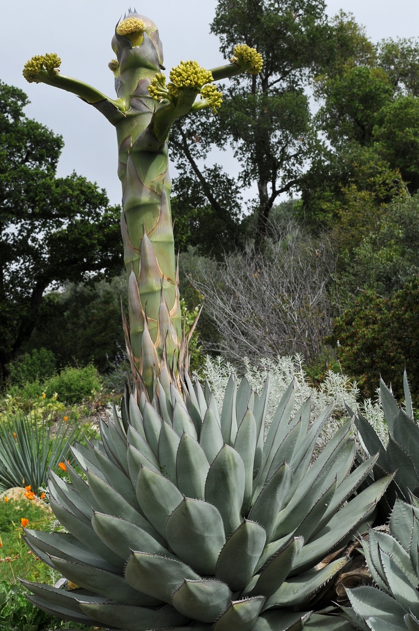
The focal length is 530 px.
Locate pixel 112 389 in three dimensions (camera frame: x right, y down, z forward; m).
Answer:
(-2.39, 1.82, 13.16)

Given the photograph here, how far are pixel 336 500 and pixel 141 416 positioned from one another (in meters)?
0.81

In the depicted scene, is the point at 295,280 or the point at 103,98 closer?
the point at 103,98

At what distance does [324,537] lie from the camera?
1.91 meters

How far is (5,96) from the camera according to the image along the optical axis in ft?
56.5

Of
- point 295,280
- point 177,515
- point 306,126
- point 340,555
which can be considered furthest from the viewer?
point 306,126

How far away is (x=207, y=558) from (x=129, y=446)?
1.47ft

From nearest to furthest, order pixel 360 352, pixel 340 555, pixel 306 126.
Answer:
pixel 340 555
pixel 360 352
pixel 306 126

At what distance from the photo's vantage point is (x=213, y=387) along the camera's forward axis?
5667 mm

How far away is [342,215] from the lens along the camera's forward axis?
15011 millimetres

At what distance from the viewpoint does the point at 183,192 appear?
18.4 meters

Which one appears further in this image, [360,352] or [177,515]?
[360,352]

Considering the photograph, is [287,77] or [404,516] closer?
[404,516]

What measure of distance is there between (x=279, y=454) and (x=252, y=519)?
401 millimetres

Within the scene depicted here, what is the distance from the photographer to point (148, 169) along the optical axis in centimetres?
222

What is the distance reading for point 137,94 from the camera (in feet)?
7.46

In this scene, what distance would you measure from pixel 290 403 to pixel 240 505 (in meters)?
0.75

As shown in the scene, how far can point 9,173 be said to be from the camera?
649 inches

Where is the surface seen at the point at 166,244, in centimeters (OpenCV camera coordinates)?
(-18, -30, 223)

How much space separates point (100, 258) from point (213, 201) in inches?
171

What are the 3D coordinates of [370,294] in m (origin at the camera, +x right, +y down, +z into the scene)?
(2.40, -0.32, 7.95)

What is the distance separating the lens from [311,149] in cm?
1787

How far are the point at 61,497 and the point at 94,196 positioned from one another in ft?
53.0
